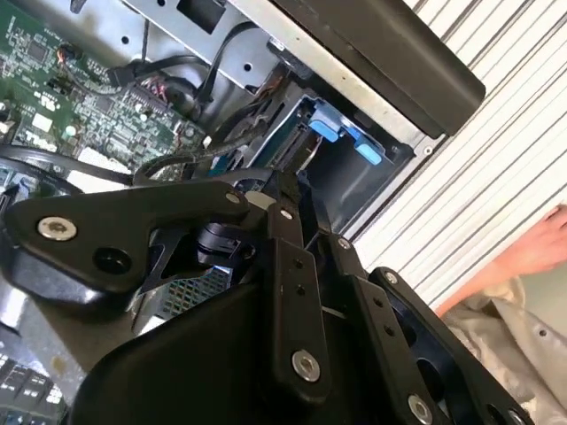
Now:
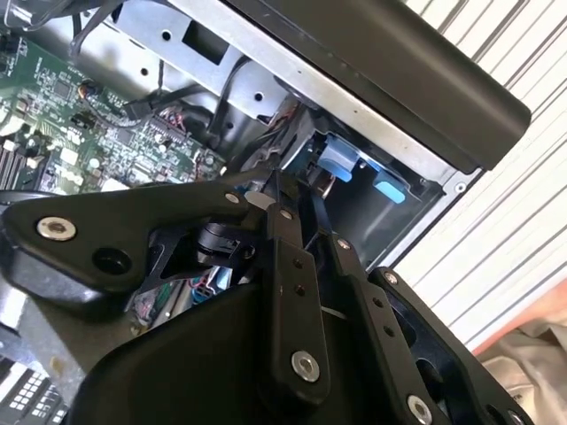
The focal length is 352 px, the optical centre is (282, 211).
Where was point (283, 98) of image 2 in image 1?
[270, 69]
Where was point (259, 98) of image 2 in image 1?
[247, 69]
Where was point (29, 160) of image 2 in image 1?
[1, 125]
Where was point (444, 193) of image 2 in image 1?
[414, 155]
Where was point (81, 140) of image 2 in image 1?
[57, 106]
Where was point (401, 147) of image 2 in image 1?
[381, 113]
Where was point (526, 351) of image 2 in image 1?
[471, 323]
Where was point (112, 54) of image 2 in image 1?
[91, 20]
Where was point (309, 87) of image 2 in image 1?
[305, 53]
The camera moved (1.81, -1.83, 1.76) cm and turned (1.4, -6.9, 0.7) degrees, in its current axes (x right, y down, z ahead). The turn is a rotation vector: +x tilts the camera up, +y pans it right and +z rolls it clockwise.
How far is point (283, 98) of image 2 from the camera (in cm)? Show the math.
In image 1: (270, 69)
Lens distortion: small
With the camera's turn undone = (270, 69) rotated by (-1.4, 6.9, -0.7) degrees = (311, 78)
Shift in x = 311 − 283 = 28 px
Pixels from centre = 311 − 282 = 29 px
Depth = (focal length × move right − pixels from centre × move ahead) ÷ shift = (352 × 1.81 − 29 × 1.76) ÷ 28 = (637.12 − 51.04) ÷ 28 = 586.08 ÷ 28 = 20.9 cm
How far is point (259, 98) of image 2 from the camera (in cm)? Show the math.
In image 1: (247, 69)
Lens distortion: small
With the camera's turn undone = (247, 69) rotated by (-1.4, 6.9, -0.7) degrees = (288, 80)
Shift in x = 288 − 259 = 29 px
Pixels from centre = 288 − 282 = 6 px
Depth = (focal length × move right − pixels from centre × move ahead) ÷ shift = (352 × 1.81 − 6 × 1.76) ÷ 29 = (637.12 − 10.56) ÷ 29 = 626.56 ÷ 29 = 21.6 cm
